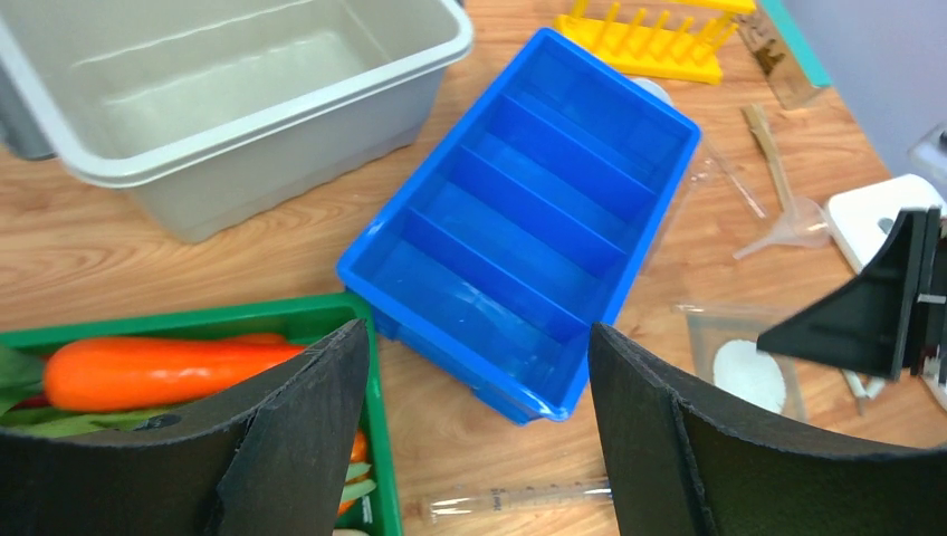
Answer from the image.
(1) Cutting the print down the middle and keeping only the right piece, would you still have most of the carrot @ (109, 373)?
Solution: no
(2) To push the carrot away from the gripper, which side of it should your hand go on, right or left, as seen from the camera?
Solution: right
